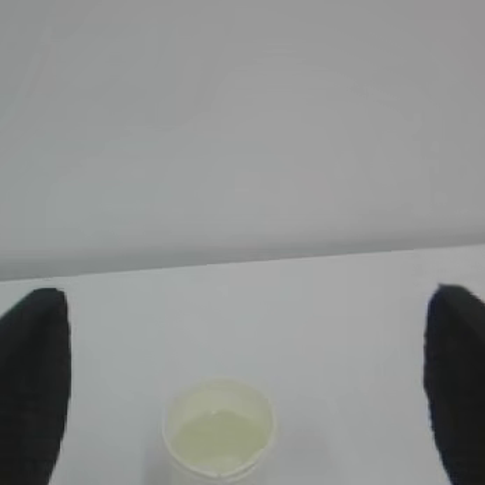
the paper cup @ <217, 447> offset from fingertips	Left by 0.015 metres, down by 0.234 metres, forward by 0.223 metres
